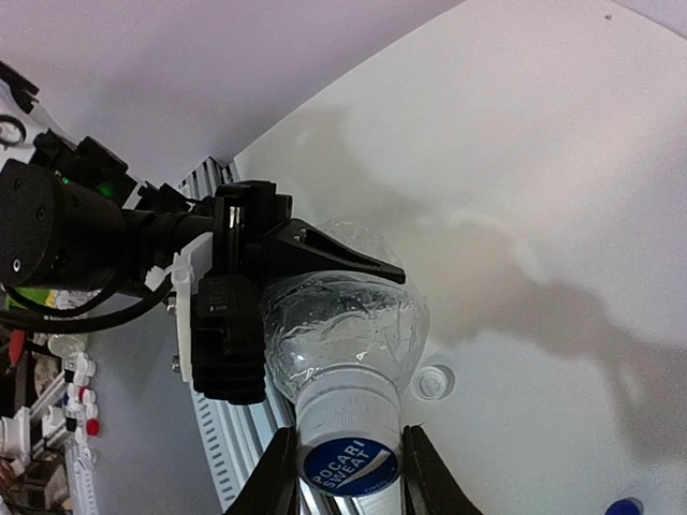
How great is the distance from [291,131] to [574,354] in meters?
0.513

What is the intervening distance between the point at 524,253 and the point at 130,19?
2.053ft

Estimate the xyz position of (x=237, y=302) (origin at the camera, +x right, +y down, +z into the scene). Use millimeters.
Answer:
(-35, 15, 116)

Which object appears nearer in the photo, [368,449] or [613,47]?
[368,449]

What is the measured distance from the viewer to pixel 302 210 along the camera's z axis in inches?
18.97

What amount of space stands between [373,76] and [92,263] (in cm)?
52.1

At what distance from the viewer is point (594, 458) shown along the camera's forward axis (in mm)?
216

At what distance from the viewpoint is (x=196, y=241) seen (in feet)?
0.526

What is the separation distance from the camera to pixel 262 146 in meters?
0.598

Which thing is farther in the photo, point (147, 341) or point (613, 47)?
point (147, 341)

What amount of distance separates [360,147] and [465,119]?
0.481 ft

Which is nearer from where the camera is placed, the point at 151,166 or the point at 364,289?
the point at 364,289

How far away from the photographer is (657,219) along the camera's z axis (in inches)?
10.38

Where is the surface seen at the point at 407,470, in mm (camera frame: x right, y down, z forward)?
(16, 55, 82)

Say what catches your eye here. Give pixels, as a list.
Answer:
- clear bottle (344, 322)

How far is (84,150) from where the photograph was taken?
0.207 m

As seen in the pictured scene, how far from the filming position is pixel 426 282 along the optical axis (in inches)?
14.07

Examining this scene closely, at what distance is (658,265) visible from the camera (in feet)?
0.817
